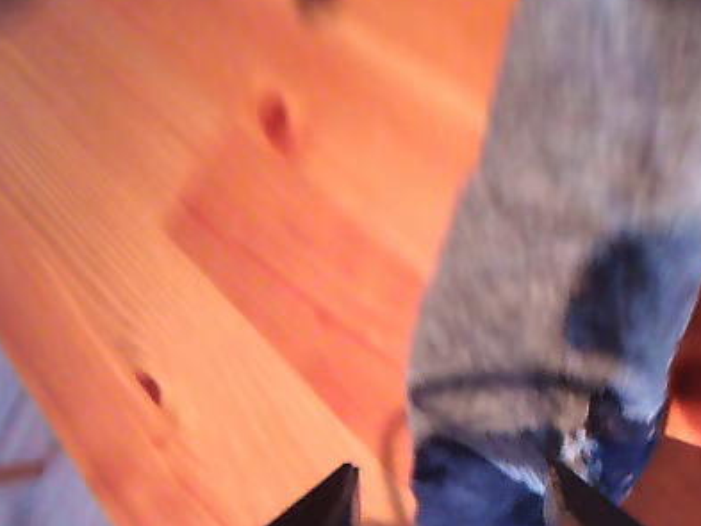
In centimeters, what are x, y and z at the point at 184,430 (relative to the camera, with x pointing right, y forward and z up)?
(-5.3, 26.7, -5.4)

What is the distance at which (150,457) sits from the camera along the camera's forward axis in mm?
274

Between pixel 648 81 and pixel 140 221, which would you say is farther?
pixel 140 221

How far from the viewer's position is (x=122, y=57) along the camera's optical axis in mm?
335

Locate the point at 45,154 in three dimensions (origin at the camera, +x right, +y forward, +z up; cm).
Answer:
(-12.5, 35.6, 4.4)

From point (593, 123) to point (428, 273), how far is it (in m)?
0.063

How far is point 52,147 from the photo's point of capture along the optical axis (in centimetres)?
35.3

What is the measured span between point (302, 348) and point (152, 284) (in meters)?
0.077

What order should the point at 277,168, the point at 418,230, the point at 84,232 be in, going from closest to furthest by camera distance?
1. the point at 418,230
2. the point at 277,168
3. the point at 84,232

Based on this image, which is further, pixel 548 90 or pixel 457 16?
pixel 457 16

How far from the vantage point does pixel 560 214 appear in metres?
0.176

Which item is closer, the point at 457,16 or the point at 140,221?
the point at 457,16

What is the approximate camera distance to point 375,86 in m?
0.245

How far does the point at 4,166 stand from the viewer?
375 millimetres

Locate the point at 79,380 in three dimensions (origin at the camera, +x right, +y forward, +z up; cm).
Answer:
(-9.8, 30.9, -4.4)

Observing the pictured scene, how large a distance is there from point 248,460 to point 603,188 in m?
0.137

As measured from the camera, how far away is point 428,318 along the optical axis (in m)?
0.188

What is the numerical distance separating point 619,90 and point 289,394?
0.419 feet

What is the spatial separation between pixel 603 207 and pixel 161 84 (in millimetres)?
198

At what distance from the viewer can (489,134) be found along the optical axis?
19.6 centimetres

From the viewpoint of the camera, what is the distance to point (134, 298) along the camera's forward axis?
297 millimetres

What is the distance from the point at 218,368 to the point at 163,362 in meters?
0.028

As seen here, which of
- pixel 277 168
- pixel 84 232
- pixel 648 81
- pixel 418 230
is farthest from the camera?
pixel 84 232
